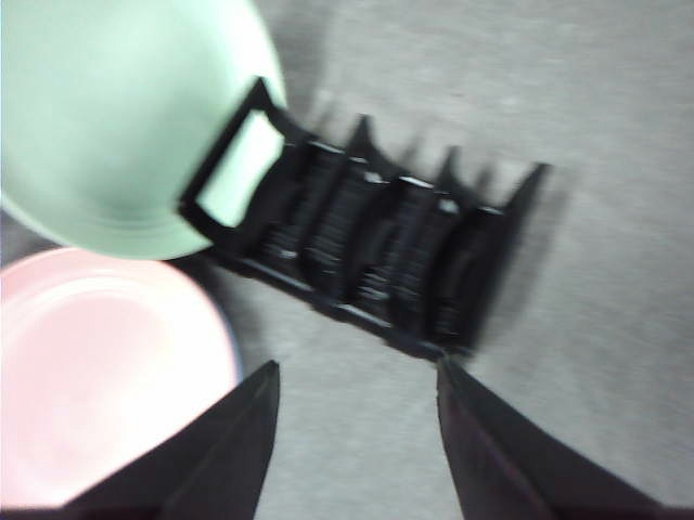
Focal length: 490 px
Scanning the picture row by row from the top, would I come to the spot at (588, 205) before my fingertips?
yep
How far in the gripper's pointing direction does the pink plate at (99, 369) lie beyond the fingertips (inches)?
6.9 inches
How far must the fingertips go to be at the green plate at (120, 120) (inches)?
9.8 inches
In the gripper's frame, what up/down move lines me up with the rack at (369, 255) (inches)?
down by 1.7 inches
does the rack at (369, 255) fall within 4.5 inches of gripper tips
nope
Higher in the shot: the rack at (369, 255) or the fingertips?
the rack at (369, 255)
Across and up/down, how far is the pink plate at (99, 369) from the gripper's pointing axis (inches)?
left by 6.7 inches, down by 4.6 inches
